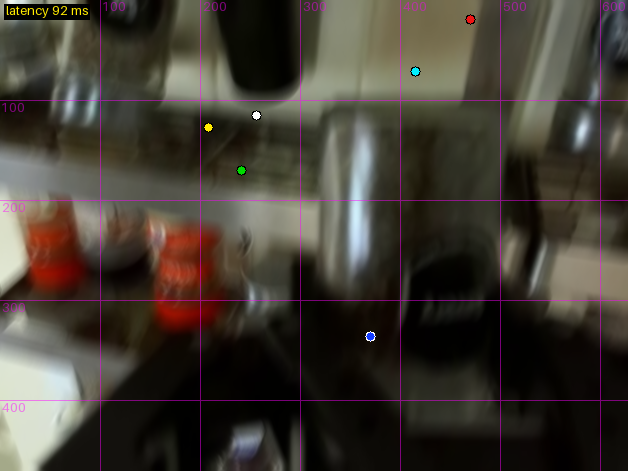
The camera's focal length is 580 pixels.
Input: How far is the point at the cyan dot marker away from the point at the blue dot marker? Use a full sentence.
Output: The direct distance between the point at the cyan dot marker and the point at the blue dot marker works out to 19.1 cm.
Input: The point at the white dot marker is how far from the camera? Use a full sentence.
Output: The point at the white dot marker is at a depth of 33.1 cm.
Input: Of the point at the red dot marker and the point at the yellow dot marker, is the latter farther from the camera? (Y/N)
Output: Y
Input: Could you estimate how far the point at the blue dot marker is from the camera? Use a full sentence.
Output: In camera coordinates, the point at the blue dot marker has a depth of 14.1 cm.
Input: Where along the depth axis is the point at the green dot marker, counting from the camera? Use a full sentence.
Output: In this image, the depth of the point at the green dot marker is roughly 28.6 cm.
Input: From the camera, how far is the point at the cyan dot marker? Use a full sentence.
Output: The camera sees the point at the cyan dot marker at a depth of 29.4 cm.
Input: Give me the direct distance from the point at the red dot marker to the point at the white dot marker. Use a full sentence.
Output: Between the point at the red dot marker and the point at the white dot marker, the distance is 12.4 cm.
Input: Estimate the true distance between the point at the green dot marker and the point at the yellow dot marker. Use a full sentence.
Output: As the crow flies, the point at the green dot marker to the point at the yellow dot marker is 5.8 cm.
